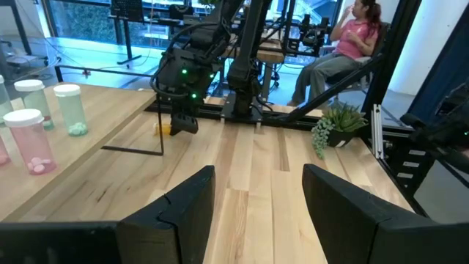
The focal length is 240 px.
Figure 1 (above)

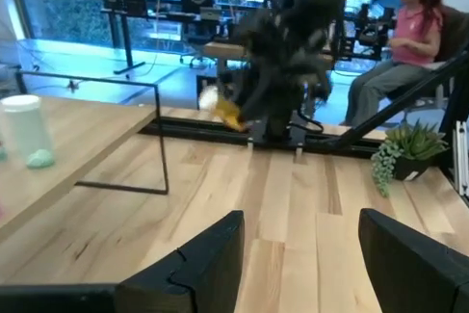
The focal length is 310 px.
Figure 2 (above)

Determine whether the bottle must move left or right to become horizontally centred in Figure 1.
right

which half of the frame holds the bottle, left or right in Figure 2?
left

